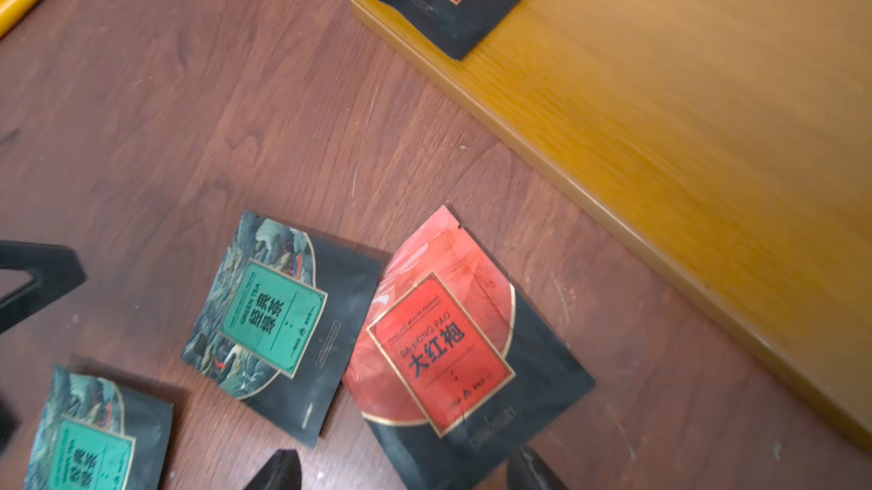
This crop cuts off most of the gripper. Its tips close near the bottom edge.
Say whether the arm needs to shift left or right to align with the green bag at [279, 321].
left
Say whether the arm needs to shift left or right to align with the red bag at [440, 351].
right
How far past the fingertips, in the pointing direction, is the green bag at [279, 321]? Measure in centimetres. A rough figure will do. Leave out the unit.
7
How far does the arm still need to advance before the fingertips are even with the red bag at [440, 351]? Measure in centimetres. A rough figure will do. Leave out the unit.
5
